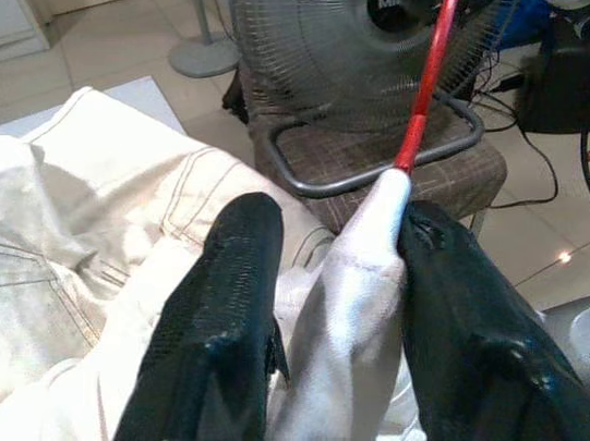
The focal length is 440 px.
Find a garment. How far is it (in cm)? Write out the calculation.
Location: (347, 355)
Opposite edges: (307, 298), (401, 322)
Size in pixels = sqrt((401 - 307)**2 + (322 - 298)**2) = 97 px
Actual size ~ 1.8 cm
Depth = focal length * actual size / size in pixels = 440 * 1.8 / 97 = 8.2 cm
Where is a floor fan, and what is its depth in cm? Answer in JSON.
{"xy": [358, 16], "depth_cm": 62.8}
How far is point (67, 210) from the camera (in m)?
0.38
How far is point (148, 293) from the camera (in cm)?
29.4
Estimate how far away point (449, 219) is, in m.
0.09
